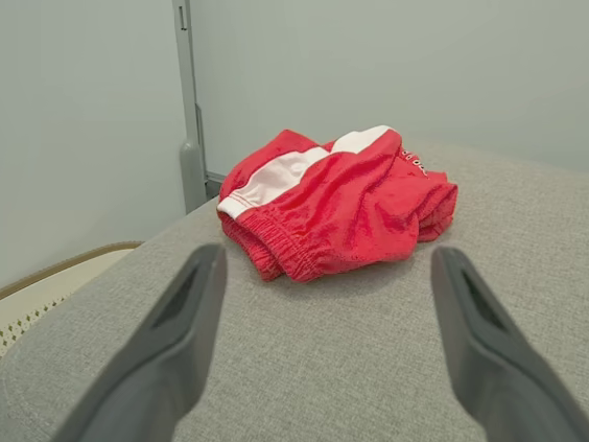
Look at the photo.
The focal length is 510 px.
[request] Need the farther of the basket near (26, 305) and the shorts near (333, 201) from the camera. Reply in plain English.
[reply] Between the basket near (26, 305) and the shorts near (333, 201), the greater distance from the camera belongs to the basket.
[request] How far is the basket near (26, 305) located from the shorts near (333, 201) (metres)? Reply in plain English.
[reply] A string stretched from the basket near (26, 305) to the shorts near (333, 201) would measure 0.580 m.
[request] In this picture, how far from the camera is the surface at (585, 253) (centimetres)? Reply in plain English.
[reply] The camera sees the surface at (585, 253) at a depth of 36.8 cm.
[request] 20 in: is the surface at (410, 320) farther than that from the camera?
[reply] no
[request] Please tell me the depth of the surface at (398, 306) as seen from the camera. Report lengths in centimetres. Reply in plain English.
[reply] Looking through the camera, the surface at (398, 306) is about 32.6 cm away.
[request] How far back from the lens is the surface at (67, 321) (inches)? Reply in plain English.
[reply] The surface at (67, 321) is at a depth of 13.7 in.
